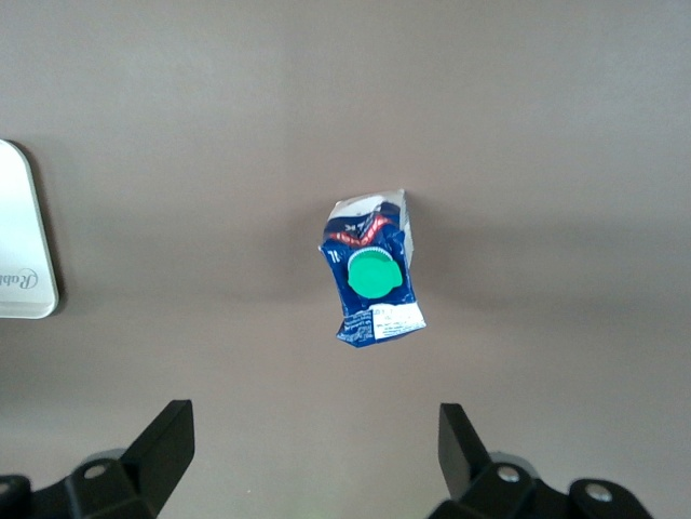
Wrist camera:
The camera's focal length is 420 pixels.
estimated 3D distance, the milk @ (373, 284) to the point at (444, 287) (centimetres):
23
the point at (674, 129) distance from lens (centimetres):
40
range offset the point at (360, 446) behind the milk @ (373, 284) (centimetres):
28
